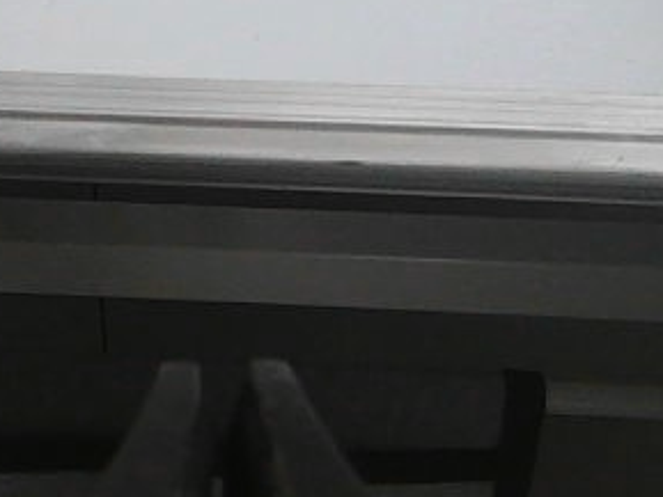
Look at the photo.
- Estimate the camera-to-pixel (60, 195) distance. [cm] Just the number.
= 22.7
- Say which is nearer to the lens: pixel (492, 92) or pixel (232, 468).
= pixel (232, 468)
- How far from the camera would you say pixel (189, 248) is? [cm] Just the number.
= 23.5
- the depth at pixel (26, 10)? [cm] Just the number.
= 22.9
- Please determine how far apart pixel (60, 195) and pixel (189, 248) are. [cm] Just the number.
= 2.9
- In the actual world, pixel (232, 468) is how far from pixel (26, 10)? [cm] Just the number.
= 15.4
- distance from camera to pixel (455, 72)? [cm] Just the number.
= 23.2
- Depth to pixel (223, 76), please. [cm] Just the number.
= 23.0
